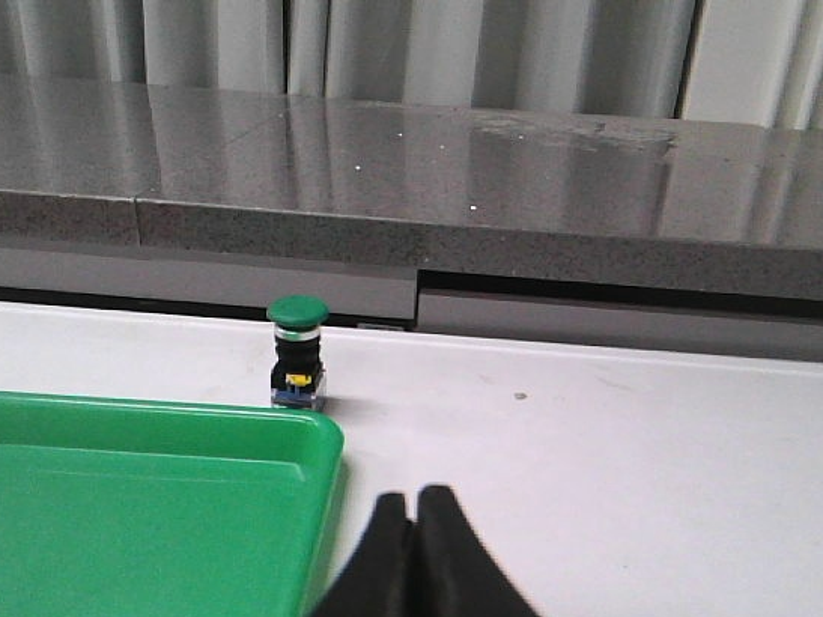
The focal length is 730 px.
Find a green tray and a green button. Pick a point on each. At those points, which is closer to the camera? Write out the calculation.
Green tray: pixel (131, 548), depth ≈ 37.5 cm
Green button: pixel (291, 312), depth ≈ 45.6 cm
Comparison: 37.5 < 45.6
Closer: green tray
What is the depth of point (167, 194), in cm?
59.7
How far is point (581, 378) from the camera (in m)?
0.552
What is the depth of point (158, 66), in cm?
113.1
